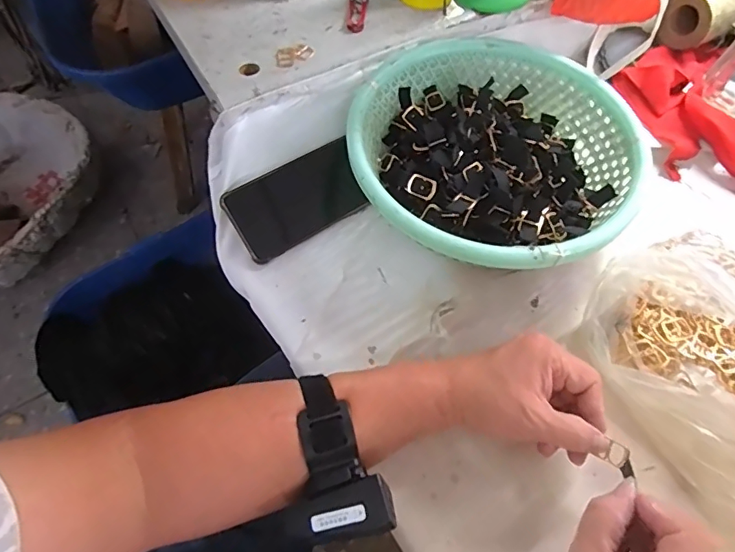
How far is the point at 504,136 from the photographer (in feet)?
1.468

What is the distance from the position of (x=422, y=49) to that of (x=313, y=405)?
374 mm

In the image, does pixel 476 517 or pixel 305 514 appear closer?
pixel 305 514

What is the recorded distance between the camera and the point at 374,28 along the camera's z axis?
0.510 meters

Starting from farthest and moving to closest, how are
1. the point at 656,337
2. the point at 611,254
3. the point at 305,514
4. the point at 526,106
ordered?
the point at 526,106
the point at 611,254
the point at 656,337
the point at 305,514

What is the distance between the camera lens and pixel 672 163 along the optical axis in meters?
0.531

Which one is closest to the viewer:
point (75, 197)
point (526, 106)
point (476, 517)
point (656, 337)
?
point (476, 517)

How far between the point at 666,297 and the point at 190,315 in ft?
3.088

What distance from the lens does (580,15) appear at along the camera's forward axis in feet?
1.644

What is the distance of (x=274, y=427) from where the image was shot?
340 mm

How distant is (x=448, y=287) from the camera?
0.466 metres

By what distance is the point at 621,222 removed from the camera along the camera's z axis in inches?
15.37

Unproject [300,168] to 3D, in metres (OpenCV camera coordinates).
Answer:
(-0.070, -0.116, 0.513)

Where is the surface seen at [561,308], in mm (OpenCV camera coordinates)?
(181, 28, 452)

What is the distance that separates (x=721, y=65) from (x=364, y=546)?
0.974 metres

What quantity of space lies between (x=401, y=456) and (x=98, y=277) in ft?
3.852

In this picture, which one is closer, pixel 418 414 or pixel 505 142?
pixel 418 414

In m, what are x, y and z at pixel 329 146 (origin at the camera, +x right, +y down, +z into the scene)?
(-0.040, -0.141, 0.518)

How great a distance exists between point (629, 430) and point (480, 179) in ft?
0.788

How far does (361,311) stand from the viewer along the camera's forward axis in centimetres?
45.5

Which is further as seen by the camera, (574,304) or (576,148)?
(576,148)

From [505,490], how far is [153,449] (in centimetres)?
25.1

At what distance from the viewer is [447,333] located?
443mm
